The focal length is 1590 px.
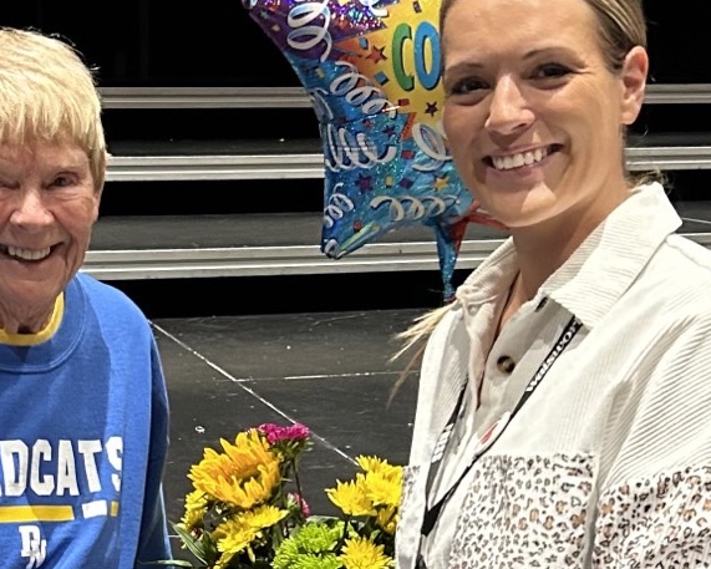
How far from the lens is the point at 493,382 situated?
1193 mm

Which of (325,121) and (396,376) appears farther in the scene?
(396,376)

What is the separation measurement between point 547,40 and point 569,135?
0.24ft

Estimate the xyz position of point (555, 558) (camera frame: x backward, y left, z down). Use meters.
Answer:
(-1.07, -0.13, 0.18)

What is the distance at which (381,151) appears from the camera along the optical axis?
2956mm

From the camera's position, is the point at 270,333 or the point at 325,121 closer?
the point at 325,121

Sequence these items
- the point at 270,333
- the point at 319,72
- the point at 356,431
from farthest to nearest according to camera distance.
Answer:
1. the point at 270,333
2. the point at 356,431
3. the point at 319,72

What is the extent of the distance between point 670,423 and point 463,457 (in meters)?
0.20

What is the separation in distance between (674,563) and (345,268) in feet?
15.4

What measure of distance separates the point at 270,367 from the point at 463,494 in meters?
3.61

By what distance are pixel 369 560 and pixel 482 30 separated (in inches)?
35.7

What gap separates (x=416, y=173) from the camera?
118 inches

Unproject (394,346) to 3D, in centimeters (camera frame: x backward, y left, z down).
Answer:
(-512, -12, 20)

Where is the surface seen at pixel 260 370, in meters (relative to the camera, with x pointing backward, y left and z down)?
(-4.69, 0.28, 0.25)

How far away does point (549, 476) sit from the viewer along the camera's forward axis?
1.08 m

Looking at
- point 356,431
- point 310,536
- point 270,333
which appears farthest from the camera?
point 270,333

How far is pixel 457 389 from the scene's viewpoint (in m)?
1.29

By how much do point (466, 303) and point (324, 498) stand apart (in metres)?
2.19

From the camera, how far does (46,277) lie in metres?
1.49

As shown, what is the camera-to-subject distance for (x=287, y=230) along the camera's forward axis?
606cm

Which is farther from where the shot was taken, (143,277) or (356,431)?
(143,277)

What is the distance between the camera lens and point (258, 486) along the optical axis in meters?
1.99

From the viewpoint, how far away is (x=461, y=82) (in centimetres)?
122
